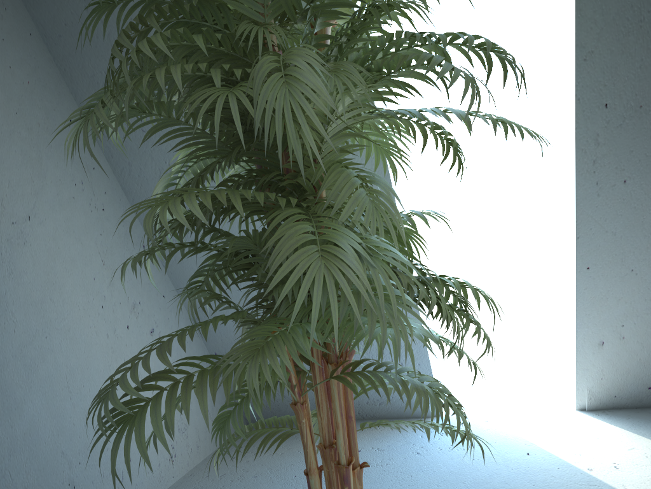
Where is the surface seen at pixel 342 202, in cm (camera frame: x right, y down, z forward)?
(3, -7, 92)

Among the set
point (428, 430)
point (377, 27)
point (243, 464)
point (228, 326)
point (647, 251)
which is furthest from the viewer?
point (228, 326)

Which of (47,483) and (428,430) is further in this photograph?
(47,483)

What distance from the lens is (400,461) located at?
2426 millimetres

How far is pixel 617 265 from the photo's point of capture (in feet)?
7.44

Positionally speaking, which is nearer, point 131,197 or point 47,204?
point 47,204

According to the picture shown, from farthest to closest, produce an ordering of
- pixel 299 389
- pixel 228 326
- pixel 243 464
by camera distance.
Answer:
pixel 228 326
pixel 243 464
pixel 299 389

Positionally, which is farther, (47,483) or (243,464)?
(243,464)

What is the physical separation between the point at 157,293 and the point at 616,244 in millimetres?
1941

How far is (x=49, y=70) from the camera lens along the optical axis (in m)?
2.04

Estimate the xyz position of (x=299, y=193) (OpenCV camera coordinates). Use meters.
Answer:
(-0.05, -0.11, 1.16)

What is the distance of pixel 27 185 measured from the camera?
187cm

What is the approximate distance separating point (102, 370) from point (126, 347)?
6.7 inches

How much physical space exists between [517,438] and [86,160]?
218cm

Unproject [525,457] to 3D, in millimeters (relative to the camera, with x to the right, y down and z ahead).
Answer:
(818, 870, 2305)

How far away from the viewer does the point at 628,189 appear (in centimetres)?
206

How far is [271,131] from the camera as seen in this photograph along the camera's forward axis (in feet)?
3.21

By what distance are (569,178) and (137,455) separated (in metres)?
2.03

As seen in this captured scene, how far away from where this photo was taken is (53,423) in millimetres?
1856

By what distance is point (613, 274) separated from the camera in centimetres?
230

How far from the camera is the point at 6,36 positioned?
186 cm

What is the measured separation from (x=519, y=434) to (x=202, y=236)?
199cm

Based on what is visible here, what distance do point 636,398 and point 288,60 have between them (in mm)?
2668
